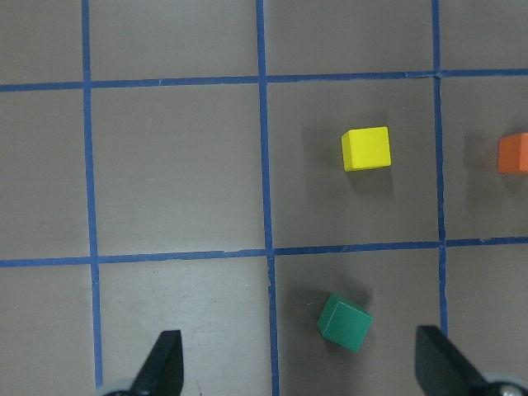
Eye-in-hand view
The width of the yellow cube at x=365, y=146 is 5.9 cm.
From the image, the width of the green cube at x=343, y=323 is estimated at 6.2 cm.
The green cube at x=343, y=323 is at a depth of 47.9 cm.
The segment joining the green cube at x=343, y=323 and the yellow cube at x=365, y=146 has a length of 22.4 cm.
